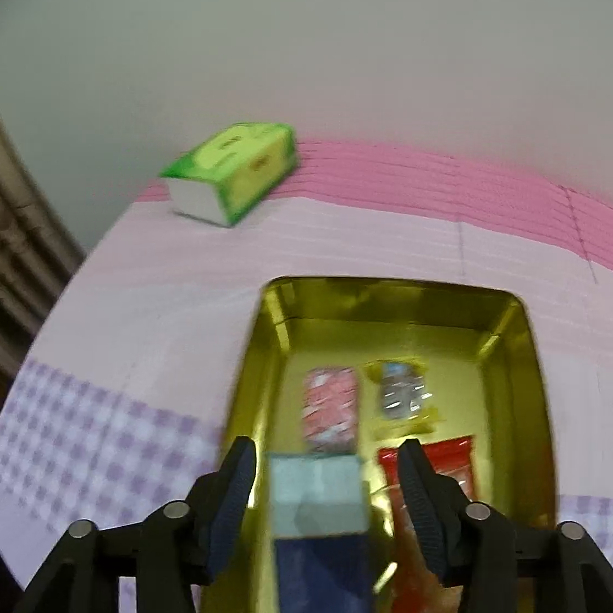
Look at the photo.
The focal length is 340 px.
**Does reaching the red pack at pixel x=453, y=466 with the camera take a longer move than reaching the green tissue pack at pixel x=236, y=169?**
no

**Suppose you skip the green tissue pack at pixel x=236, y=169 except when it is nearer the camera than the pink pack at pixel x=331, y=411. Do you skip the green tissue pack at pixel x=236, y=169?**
yes

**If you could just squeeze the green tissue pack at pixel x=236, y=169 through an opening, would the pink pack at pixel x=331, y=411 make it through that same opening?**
yes

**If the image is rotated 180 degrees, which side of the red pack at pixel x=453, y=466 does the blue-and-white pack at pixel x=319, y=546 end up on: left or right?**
right

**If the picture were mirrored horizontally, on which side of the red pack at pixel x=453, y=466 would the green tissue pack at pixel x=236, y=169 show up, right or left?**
right

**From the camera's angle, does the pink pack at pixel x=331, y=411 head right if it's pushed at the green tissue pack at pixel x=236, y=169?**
no

